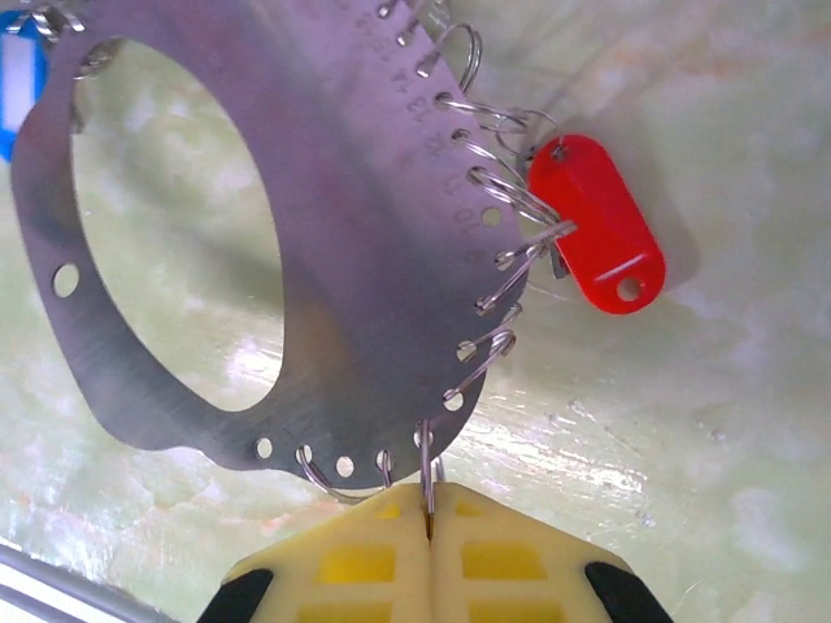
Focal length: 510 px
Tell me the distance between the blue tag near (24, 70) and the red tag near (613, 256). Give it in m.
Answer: 0.188 m
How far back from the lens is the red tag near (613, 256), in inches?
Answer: 4.7 in
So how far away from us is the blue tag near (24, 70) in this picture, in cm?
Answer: 16.0 cm
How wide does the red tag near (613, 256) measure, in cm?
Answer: 2.0 cm
